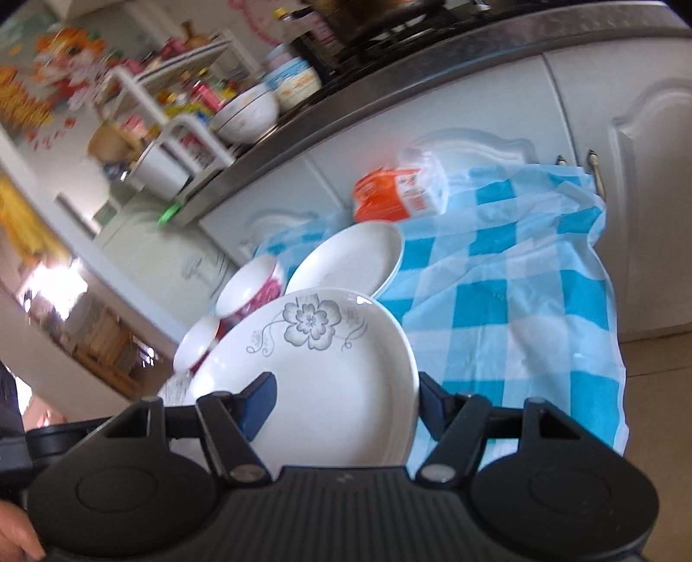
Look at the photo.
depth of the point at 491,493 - 4.7 cm
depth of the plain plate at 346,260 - 47.4 cm
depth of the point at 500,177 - 39.8 cm
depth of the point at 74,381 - 179.4 cm
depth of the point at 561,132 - 32.6 cm
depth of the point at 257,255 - 69.7 cm
